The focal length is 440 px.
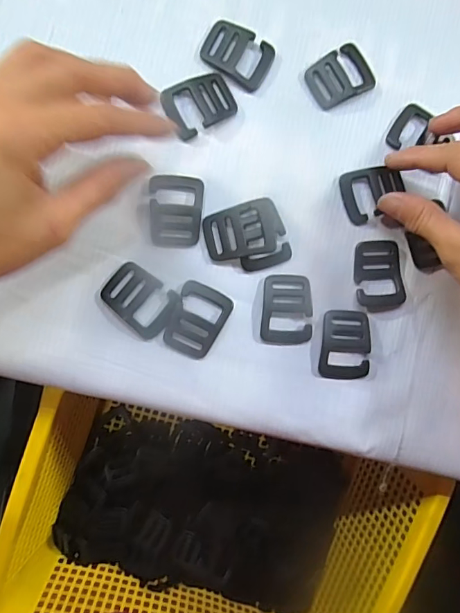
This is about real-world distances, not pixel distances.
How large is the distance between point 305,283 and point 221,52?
0.15 metres

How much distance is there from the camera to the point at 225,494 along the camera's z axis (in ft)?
1.36

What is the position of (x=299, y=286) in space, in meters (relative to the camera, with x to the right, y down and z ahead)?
(0.044, -0.013, 0.281)

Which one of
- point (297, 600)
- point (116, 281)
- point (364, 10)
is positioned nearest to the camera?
point (116, 281)

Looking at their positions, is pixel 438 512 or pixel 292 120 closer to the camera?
pixel 292 120

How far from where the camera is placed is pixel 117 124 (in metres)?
0.20

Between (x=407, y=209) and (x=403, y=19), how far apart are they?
0.14 metres

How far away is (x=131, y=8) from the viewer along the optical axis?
0.896 ft

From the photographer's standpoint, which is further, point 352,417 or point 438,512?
point 438,512

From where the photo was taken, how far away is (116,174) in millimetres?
211

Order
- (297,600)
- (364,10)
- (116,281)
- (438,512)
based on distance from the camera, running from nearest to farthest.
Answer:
(116,281) < (364,10) < (438,512) < (297,600)

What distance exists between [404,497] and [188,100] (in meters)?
0.34

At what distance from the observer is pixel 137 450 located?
406 mm

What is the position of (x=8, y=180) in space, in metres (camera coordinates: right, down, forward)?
(-0.087, -0.050, 0.174)

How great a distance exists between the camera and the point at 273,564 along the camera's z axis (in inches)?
16.64

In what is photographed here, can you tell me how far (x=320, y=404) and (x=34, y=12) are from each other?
29.5cm

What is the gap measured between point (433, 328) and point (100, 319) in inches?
8.49

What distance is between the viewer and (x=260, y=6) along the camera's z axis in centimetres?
28.4

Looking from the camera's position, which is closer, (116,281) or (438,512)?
(116,281)

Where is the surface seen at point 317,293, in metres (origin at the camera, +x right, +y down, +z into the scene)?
(0.056, -0.009, 0.284)

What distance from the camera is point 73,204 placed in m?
0.20

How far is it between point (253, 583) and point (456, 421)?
258 millimetres

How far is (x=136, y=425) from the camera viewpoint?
0.41 meters
